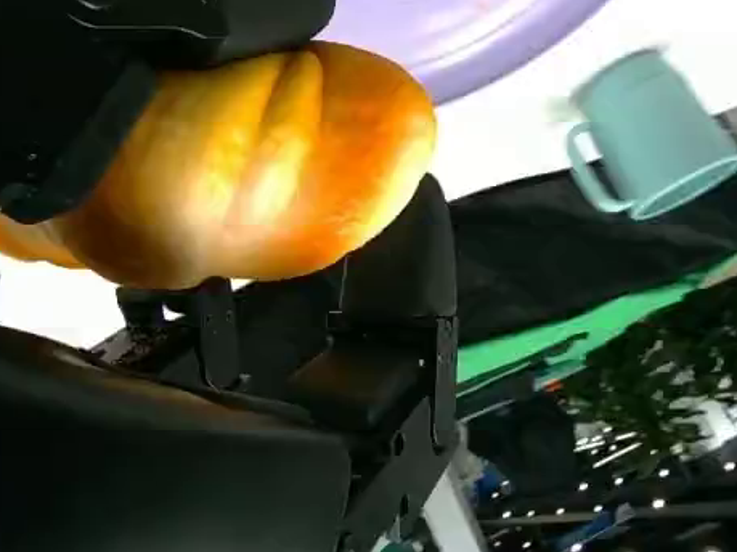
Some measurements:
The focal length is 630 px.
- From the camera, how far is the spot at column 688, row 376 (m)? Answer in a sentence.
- The spot at column 688, row 376 has a depth from the camera of 3.397 m.
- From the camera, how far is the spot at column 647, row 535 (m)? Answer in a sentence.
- The spot at column 647, row 535 has a depth from the camera of 4.922 m.
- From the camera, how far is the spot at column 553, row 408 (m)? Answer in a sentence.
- The spot at column 553, row 408 has a depth from the camera of 2.857 m.
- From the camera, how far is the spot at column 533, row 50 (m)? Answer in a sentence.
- The spot at column 533, row 50 has a depth from the camera of 0.317 m.
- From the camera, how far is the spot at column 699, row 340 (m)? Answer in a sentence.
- The spot at column 699, row 340 has a depth from the camera of 3.359 m.
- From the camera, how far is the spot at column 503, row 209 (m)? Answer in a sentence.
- The spot at column 503, row 209 has a depth from the camera of 0.890 m.
